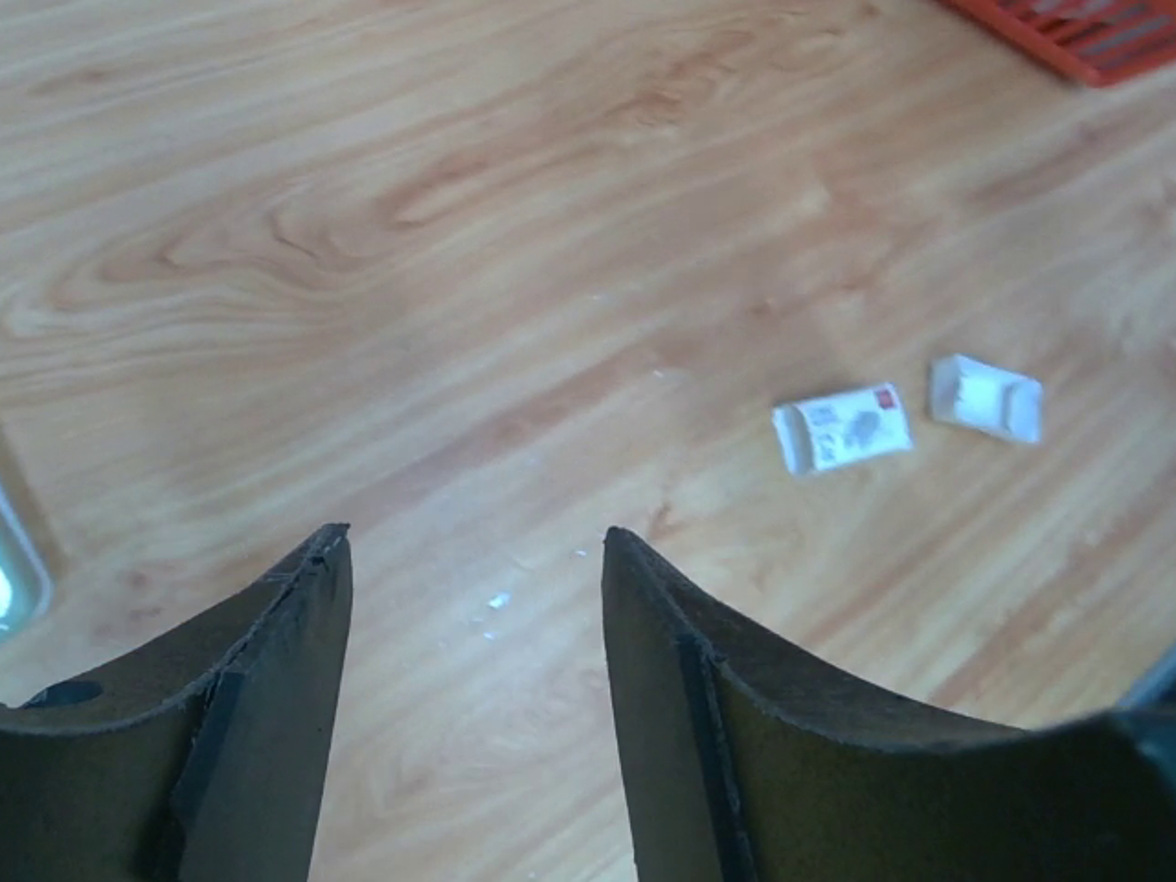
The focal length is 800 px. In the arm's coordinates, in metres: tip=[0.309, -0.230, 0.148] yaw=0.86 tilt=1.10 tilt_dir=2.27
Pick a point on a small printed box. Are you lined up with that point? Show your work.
Small printed box: at (838, 430)
Going straight down, the gripper lands at: (356, 564)
Gap right in the picture ~ 0.199 m
Gap up in the picture ~ 0.060 m
Picture right, in the arm's axes = (cos(yaw), sin(yaw)) = (cos(0.86), sin(0.86)) = (0.652, 0.758)
Picture up, in the arm's axes = (-sin(yaw), cos(yaw)) = (-0.758, 0.652)
Move = gap right * picture right + gap up * picture up = 0.199 * (0.652, 0.758) + 0.060 * (-0.758, 0.652) = (0.084, 0.190) m
Goal = tip + move = (0.309, -0.230) + (0.084, 0.190) = (0.393, -0.040) m
Length of the move = sqrt(0.084**2 + 0.190**2) = 0.208 m
Lined up (within 0.02 m)? 0.208 >= 0.02, so no
